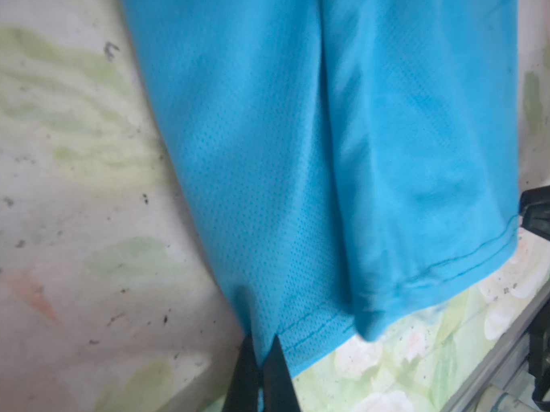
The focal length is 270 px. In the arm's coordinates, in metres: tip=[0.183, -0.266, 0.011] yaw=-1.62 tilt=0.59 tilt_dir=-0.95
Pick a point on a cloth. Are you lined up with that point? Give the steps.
Cloth: pixel (331, 84)
Spot straight below the gripper: (252, 346)
Offset right in the image ≈ 0.021 m
Offset up in the image ≈ 0.085 m
Image right, in the arm's axes = (cos(yaw), sin(yaw)) = (cos(-1.62), sin(-1.62)) = (-0.049, -0.999)
Image up, in the arm's axes = (-sin(yaw), cos(yaw)) = (0.999, -0.049)
Move = offset right · image right + offset up · image up = 0.021 · (-0.049, -0.999) + 0.085 · (0.999, -0.049) = (0.084, -0.025) m
New position = tip + move = (0.183, -0.266) + (0.084, -0.025) = (0.267, -0.291) m
Distance to move = √(0.084² + (-0.025)²) = 0.088 m
Lined up (within 0.02 m)? 0.088 ≥ 0.02, so no
